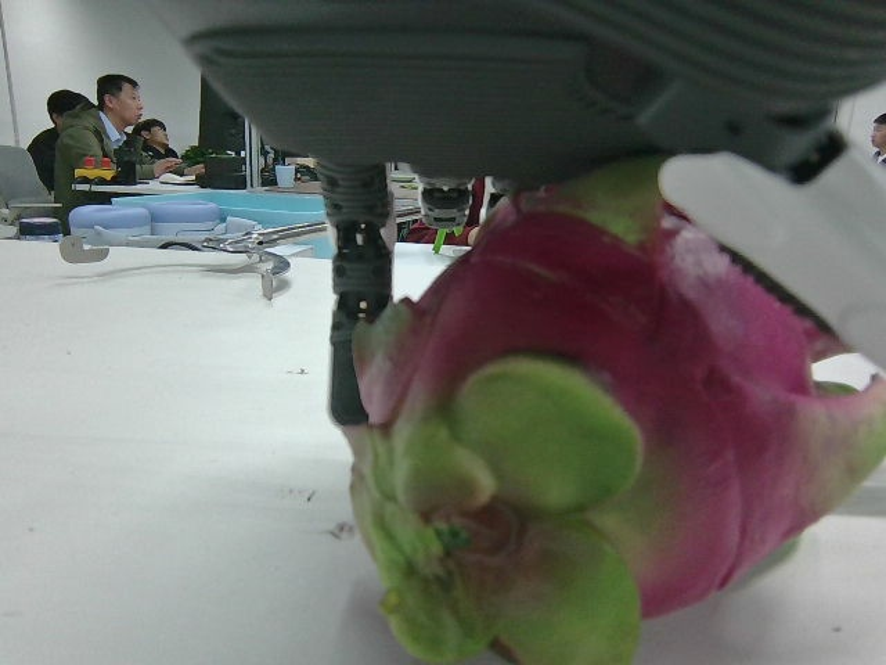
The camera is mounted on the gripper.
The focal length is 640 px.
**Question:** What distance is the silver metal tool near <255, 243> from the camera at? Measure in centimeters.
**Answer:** approx. 57.6 cm

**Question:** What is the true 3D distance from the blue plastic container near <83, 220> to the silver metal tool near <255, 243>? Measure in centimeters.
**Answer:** approx. 27.8 cm

